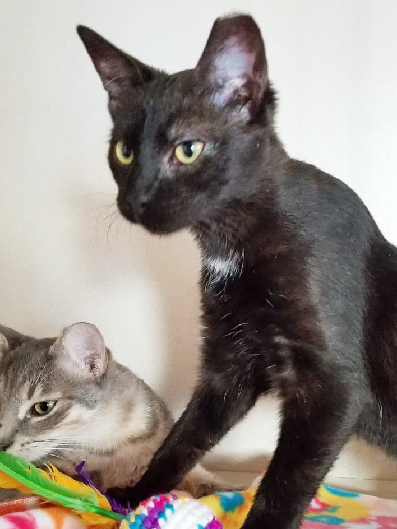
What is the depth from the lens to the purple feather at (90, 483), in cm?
39.1
